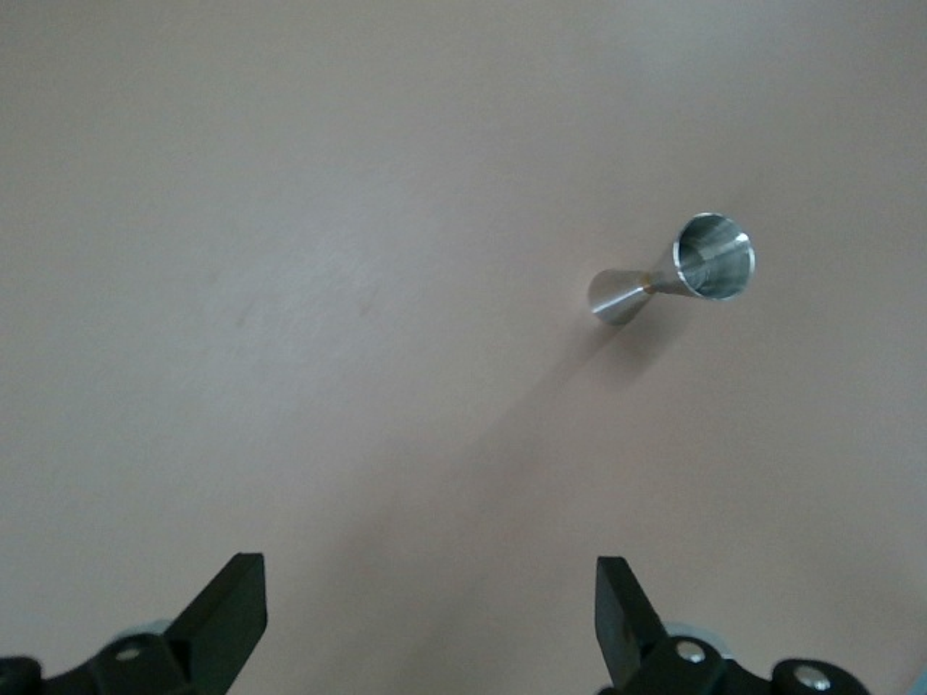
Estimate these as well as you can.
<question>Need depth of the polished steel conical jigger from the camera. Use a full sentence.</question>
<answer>The camera sees the polished steel conical jigger at a depth of 12.9 inches.</answer>
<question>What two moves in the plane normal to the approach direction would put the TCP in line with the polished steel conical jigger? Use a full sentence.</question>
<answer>Relative to where the gripper currently aims, the polished steel conical jigger lies 6.0 inches right and 4.0 inches up.</answer>
